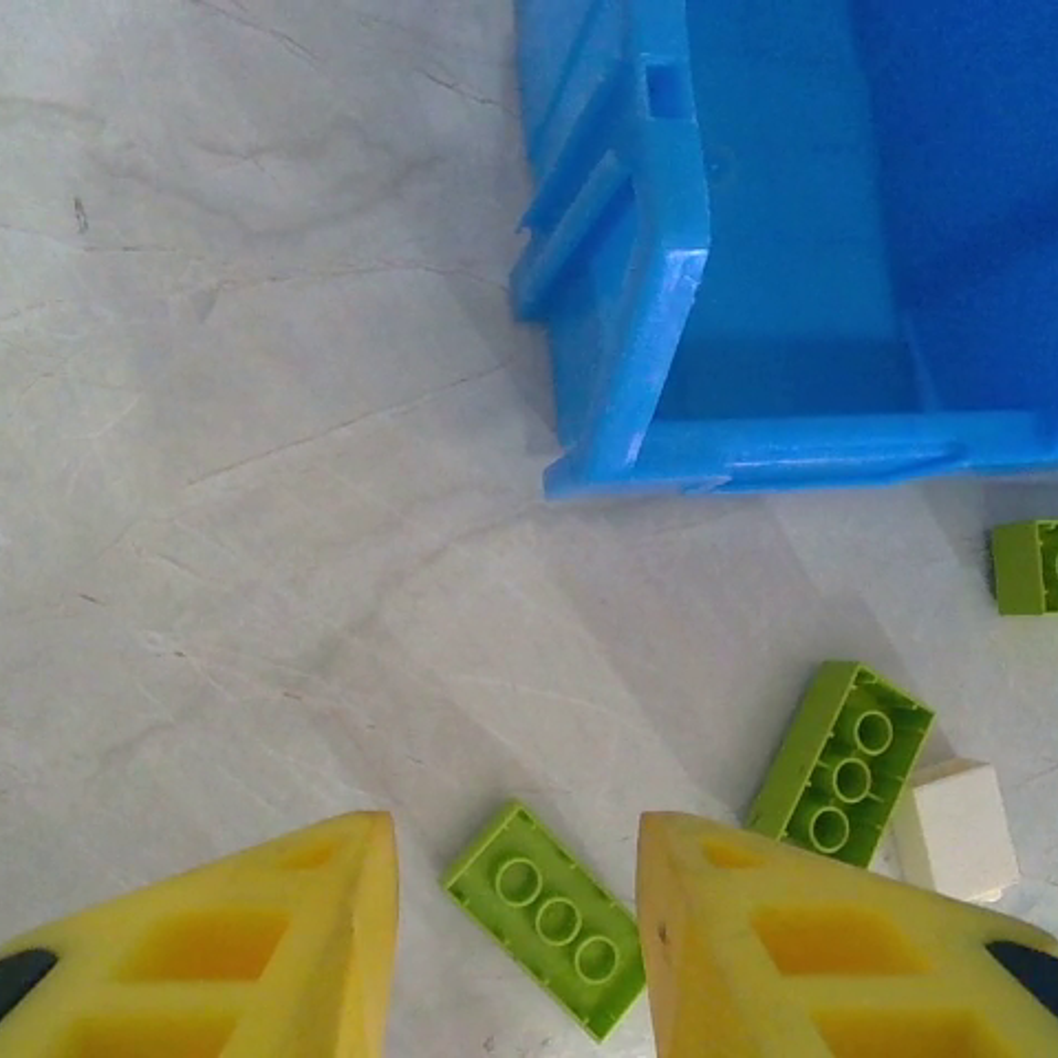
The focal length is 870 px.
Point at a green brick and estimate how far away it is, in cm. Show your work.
Position in the image: (514, 880)
Endpoints: (476, 840), (635, 999)
Apparent size = √((635 - 476)² + (999 - 840)²) = 225 px
Real size ≈ 6.4 cm
Depth = focal length · real size / apparent size = 870 · 6.4 / 225 = 24.7 cm
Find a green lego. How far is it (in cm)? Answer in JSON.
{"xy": [1054, 567], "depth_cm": 28.2}
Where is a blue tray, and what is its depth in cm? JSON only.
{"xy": [858, 241], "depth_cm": 30.3}
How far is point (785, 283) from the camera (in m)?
0.29
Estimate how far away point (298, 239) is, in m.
0.26
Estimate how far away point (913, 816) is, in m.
0.27
